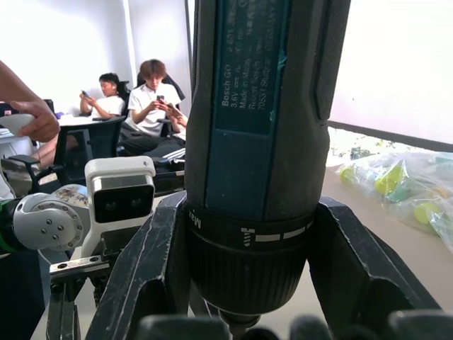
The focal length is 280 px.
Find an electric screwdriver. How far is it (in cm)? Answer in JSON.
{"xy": [267, 56], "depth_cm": 5.9}
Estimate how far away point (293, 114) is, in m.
0.06
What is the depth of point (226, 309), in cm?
8.3
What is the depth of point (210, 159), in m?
0.07
